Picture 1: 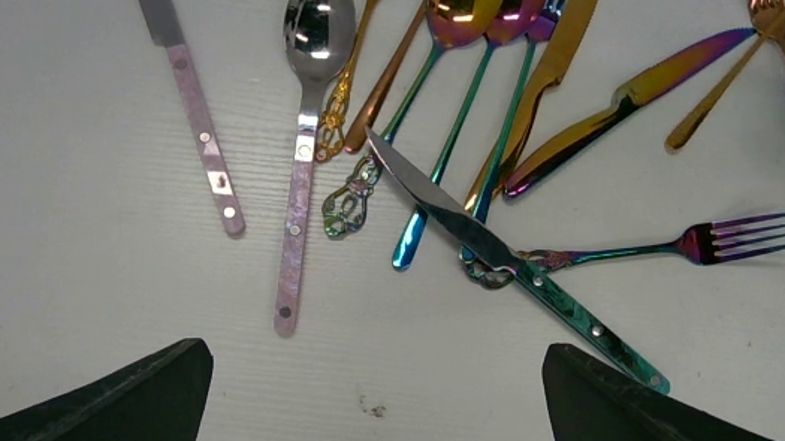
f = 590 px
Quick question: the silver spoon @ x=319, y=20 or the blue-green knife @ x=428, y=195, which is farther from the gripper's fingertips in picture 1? silver spoon
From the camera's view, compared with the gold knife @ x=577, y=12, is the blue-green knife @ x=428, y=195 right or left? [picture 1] left
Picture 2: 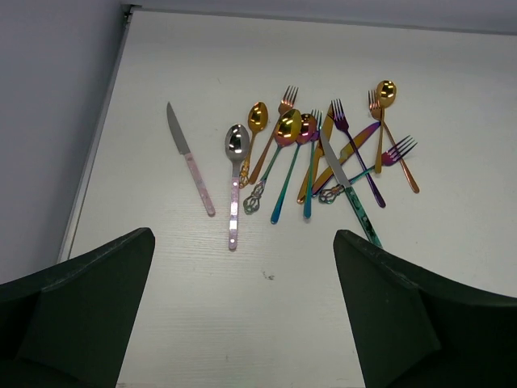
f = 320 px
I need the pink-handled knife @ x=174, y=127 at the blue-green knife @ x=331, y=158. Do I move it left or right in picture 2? right
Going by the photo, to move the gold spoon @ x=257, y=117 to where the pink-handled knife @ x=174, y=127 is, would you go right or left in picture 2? left
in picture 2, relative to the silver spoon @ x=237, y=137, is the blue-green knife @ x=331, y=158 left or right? right
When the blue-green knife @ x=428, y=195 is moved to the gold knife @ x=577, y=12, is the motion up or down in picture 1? up
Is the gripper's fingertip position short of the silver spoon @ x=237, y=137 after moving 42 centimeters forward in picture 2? No.
